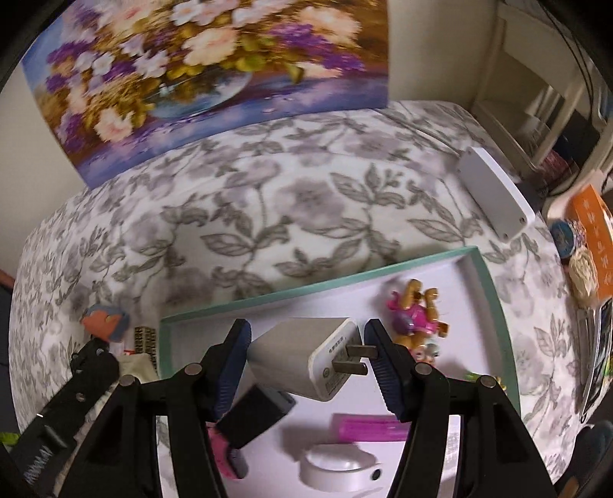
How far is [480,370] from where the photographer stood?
0.508 ft

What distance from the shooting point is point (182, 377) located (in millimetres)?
70

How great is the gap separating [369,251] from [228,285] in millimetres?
134

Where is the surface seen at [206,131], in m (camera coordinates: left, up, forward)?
(0.154, 0.205, 0.301)

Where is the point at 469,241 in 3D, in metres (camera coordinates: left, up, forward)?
(-0.174, 0.023, 0.206)

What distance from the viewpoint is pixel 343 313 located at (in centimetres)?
19.1

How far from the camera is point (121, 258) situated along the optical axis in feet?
0.779

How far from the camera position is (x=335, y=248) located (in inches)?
8.52

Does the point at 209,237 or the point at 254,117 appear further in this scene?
the point at 254,117

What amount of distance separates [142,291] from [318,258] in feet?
0.649

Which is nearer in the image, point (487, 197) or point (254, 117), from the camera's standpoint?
point (487, 197)

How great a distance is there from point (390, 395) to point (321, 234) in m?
0.168

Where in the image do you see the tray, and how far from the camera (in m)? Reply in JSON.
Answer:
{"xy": [471, 306], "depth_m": 0.179}

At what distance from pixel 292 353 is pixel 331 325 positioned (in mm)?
21

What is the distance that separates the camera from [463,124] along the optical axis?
284 mm

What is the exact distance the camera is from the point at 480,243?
0.668 feet

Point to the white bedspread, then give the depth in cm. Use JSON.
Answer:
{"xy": [267, 199], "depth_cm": 24.4}

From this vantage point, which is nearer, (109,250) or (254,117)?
(109,250)

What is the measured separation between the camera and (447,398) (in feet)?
0.185
